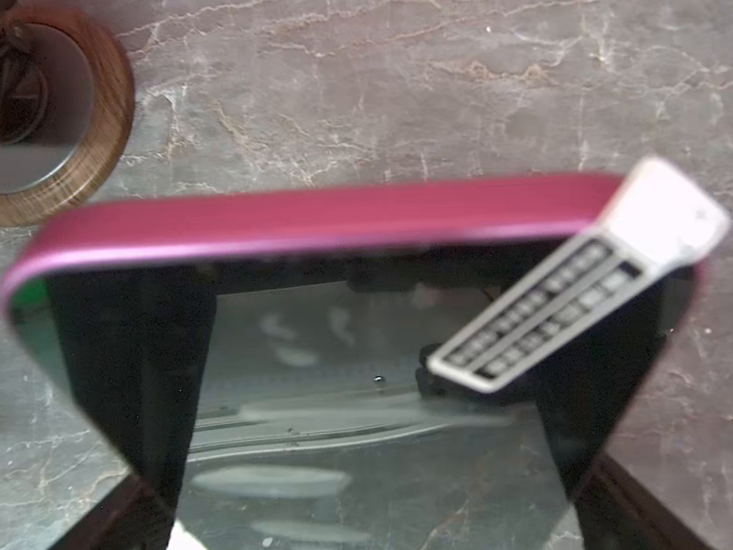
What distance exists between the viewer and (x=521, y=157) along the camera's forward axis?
0.574ft

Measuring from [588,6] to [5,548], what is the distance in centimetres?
30.3

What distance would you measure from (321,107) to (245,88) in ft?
0.112

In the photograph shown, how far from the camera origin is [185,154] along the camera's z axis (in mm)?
186

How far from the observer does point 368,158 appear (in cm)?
17.9

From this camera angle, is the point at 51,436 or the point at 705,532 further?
the point at 51,436

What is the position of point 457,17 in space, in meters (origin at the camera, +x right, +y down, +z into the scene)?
(0.039, -0.102, 0.181)

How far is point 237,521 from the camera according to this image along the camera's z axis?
0.308 ft

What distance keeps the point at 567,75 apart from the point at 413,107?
2.51 inches

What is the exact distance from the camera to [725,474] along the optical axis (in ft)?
0.533

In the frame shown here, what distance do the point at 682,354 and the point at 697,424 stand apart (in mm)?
23

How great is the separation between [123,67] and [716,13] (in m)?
0.249

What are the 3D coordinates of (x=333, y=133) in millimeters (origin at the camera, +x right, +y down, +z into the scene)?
(-13, -55, 181)

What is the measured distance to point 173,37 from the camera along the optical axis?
0.626 feet

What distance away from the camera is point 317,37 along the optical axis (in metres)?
0.185

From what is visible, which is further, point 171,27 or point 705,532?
point 171,27

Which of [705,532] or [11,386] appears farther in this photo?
[11,386]

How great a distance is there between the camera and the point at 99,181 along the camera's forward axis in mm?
186

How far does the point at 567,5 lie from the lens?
178 mm

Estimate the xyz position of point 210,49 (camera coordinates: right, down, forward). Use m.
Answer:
(-0.068, -0.093, 0.188)

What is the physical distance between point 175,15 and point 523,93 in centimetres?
15.5
